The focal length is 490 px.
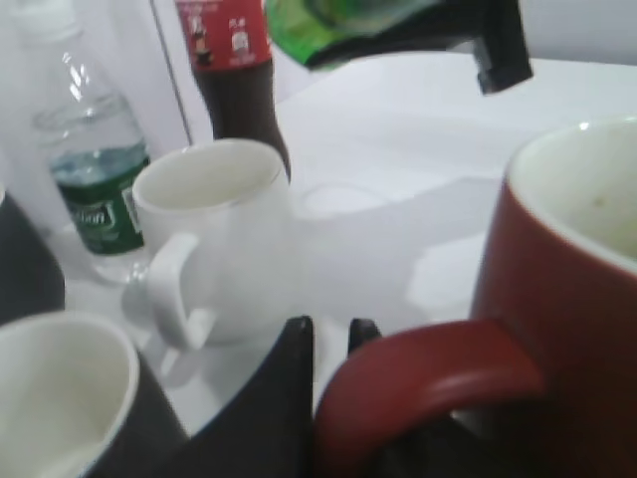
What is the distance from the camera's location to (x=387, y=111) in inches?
21.67

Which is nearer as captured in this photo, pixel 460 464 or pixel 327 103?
pixel 460 464

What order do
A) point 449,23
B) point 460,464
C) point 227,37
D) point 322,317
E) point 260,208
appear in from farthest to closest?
1. point 227,37
2. point 322,317
3. point 260,208
4. point 449,23
5. point 460,464

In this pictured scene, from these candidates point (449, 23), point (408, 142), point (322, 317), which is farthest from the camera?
point (408, 142)

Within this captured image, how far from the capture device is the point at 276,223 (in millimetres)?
263

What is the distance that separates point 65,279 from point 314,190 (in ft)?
0.654

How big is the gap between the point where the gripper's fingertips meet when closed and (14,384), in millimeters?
135

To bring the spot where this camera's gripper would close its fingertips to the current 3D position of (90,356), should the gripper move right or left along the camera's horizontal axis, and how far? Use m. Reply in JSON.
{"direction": "left", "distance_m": 0.087}

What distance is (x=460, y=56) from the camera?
0.685 meters

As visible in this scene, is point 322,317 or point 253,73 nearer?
point 322,317

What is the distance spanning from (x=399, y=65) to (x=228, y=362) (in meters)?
0.538

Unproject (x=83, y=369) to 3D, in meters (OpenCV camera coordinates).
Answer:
(-0.089, 0.056, 0.188)

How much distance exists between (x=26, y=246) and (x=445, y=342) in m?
0.278

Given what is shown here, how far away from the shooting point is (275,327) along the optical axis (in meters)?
0.282

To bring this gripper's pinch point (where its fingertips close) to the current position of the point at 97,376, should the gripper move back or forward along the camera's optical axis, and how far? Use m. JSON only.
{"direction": "forward", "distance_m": 0.066}

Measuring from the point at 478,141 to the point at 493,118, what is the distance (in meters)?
0.058

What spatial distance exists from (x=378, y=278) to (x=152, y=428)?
0.183 m

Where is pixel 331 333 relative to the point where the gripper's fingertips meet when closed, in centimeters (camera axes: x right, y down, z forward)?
(0.5, 2.7, 15.6)

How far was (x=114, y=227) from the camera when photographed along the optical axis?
0.307 meters

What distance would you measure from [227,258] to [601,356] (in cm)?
20.0

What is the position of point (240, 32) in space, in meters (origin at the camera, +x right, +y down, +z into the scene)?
(-0.053, -0.130, 0.335)

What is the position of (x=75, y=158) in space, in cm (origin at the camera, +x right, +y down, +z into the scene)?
(-14.3, -3.8, 29.0)

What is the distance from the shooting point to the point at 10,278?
0.269 metres

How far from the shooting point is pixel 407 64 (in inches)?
26.98

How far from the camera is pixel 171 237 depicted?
0.787 feet

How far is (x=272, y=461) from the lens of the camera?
0.208ft

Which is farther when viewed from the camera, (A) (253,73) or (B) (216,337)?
(A) (253,73)
